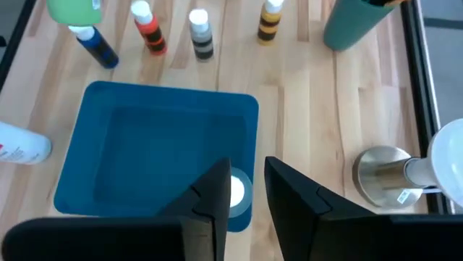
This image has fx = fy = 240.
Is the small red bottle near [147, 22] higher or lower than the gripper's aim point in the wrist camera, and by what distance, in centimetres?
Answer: 8.2 up
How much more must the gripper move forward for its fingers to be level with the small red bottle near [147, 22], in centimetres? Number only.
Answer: 29.5
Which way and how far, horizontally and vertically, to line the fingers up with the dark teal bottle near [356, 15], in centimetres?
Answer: 17.6 right, then 9.2 up
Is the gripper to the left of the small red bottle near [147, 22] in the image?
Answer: no
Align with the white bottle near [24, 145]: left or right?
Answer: left
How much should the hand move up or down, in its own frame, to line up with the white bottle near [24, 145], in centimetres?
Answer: 8.3 down
